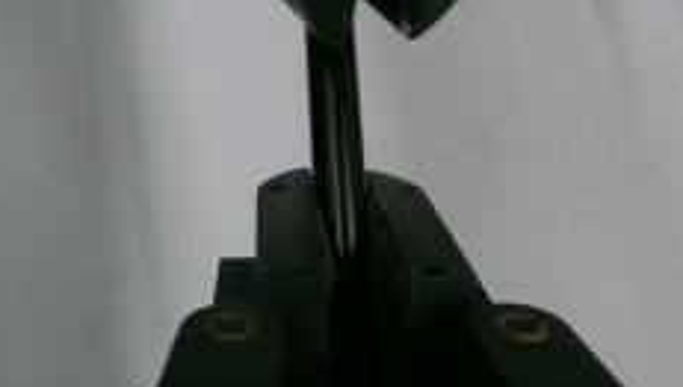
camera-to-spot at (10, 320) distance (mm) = 167
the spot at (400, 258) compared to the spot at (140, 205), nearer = spot at (400, 258)
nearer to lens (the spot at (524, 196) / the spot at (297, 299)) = spot at (297, 299)
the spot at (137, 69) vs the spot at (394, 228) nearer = spot at (394, 228)
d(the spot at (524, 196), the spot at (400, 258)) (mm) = 174
